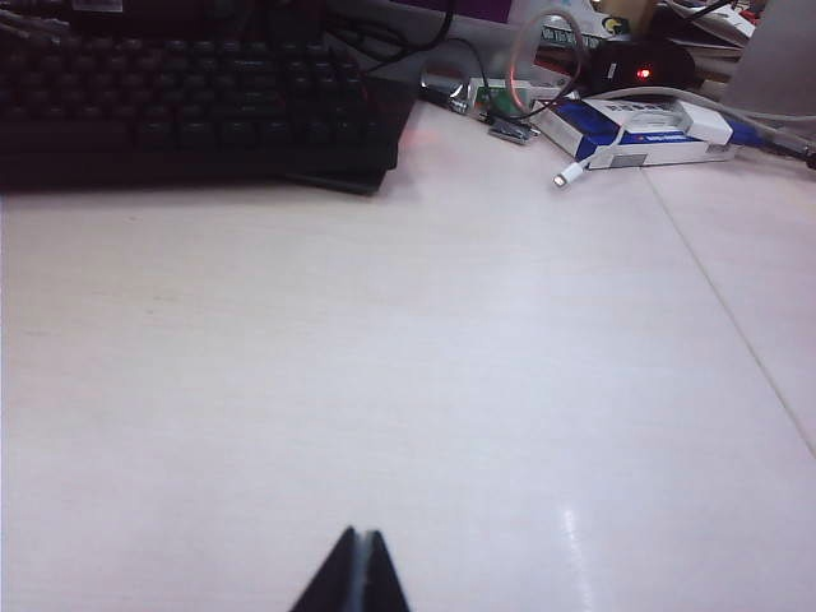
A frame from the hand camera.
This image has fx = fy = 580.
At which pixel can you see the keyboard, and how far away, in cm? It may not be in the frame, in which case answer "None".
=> (193,103), 37.3 cm
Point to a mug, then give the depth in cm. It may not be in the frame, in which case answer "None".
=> None
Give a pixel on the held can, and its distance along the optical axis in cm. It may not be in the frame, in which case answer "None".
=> None
